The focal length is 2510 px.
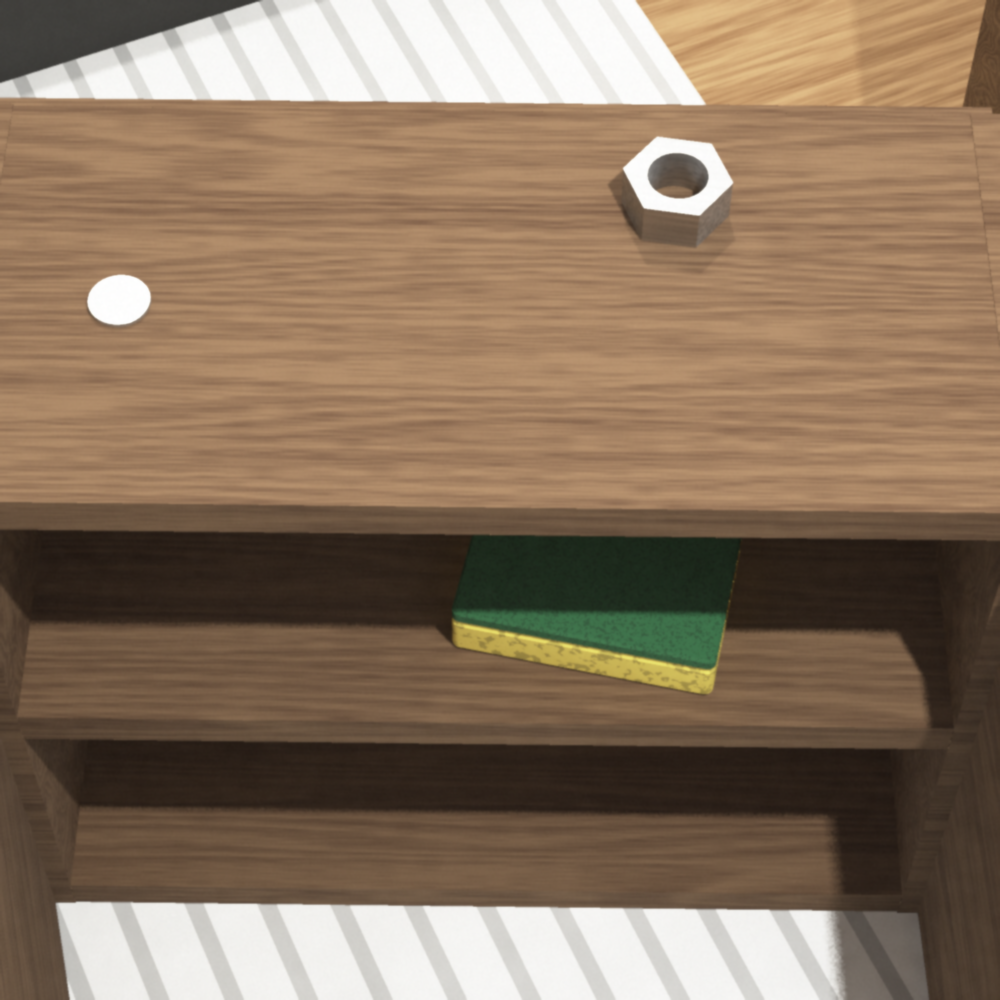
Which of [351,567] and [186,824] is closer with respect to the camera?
[351,567]

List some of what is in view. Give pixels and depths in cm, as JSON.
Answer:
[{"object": "nut", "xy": [680, 171], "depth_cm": 85.4}]

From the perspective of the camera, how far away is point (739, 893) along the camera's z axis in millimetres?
1013

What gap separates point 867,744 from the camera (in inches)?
35.80

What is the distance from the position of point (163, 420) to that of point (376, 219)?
4.22 inches

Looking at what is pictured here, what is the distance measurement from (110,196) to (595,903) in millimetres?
358

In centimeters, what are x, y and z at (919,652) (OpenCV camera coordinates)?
(15.3, 5.6, 91.6)

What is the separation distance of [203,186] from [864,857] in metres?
0.391

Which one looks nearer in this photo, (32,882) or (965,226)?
(965,226)

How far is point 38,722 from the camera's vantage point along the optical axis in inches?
35.55

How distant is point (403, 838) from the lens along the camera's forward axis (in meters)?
1.026

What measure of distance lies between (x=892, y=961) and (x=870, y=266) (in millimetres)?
317

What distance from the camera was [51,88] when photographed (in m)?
1.282

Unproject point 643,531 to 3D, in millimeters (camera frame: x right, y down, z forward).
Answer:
(45, 10, 796)

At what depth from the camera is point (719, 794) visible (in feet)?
3.405

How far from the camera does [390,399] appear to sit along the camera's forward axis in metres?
0.809

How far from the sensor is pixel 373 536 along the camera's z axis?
37.18 inches

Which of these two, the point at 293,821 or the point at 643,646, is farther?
the point at 293,821
